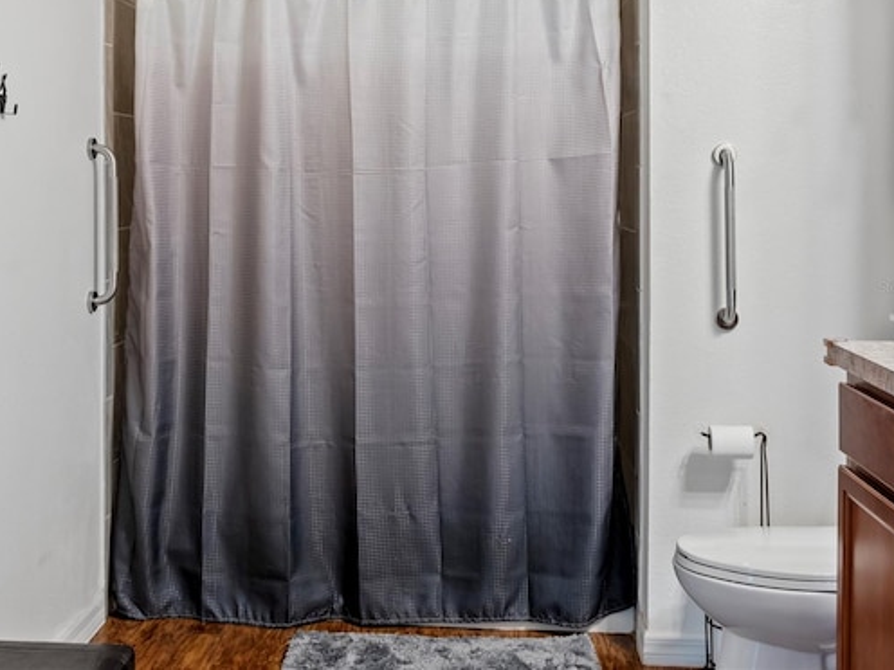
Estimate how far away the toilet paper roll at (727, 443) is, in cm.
261.9
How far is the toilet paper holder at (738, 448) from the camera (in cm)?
271.9
